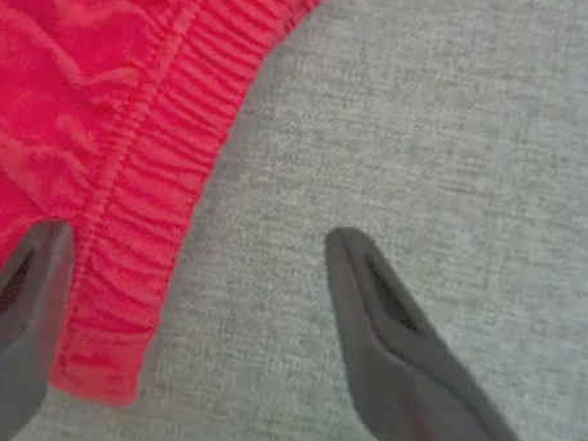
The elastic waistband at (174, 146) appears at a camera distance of 12.0 centimeters.
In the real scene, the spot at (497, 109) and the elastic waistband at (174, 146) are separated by 6.3 centimeters, point to point.
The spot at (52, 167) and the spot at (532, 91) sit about 9.4 centimeters from each other.
